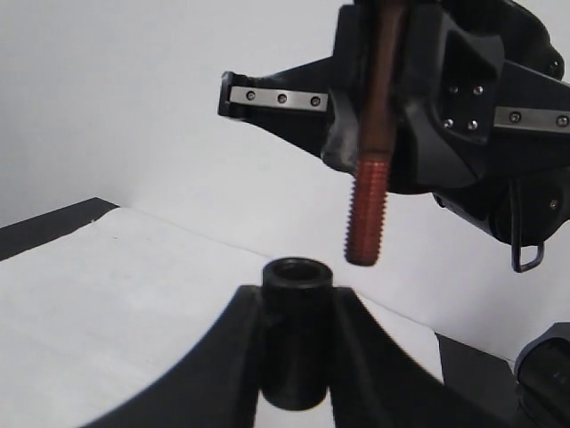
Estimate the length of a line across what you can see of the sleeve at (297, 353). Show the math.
Actual span: about 3.6 cm
Edge pixels: (297, 410), (298, 258)
Apparent span = sqrt((298 - 297)^2 + (410 - 258)^2) = 152 px
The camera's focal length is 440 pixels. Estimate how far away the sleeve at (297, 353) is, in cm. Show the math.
Depth = focal length * actual span / apparent span = 440 * 3.6 / 152 = 10.4 cm
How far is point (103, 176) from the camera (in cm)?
81.0
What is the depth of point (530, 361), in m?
0.44
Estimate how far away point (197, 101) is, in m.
0.71
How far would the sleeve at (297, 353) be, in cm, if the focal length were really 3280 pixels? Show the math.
Depth = focal length * actual span / apparent span = 3280 * 3.6 / 152 = 77.7 cm
